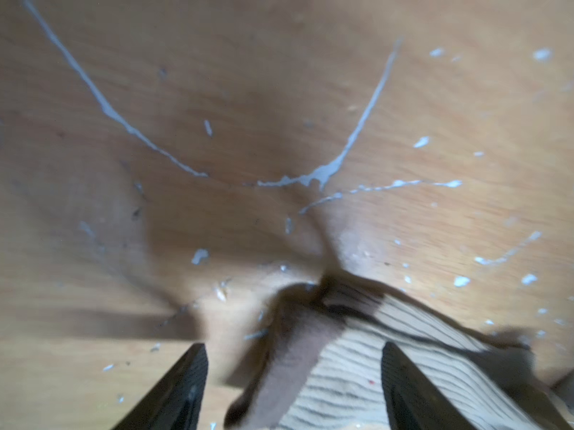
Prompt: pixel 160,414 vs pixel 519,112, which is further away
Reply in plain English.
Response: Pixel 519,112 is further away.

Prompt: Let me know the depth of pixel 337,149. Report lengths in centimetres. A rough figure will do. Reply in plain English.
Response: Approximately 8 cm.

Prompt: is pixel 65,86 closer than 11 cm to the camera
Reply YES or NO.
Response: YES.

Prompt: If you measured straight from pixel 160,414 to pixel 107,225 with a ruler, what would you get? Report lengths in centimetres. A rough figure will do. Reply in plain English.
Response: Looks like 5 cm.

Prompt: what is distance of pixel 305,71 to the camera
Report lengths in centimetres. A rough figure will do. Reply in plain English.
Response: I'd estimate 7 cm.

Prompt: For this image, determine the depth of pixel 232,214. Report lengths in centimetres. A rough figure will do. Reply in plain English.
Response: Estimated at 8 cm.

Prompt: What's the depth to pixel 107,225? Report lengths in centimetres. A rough figure will do. Reply in plain English.
Response: 7 cm from the camera.

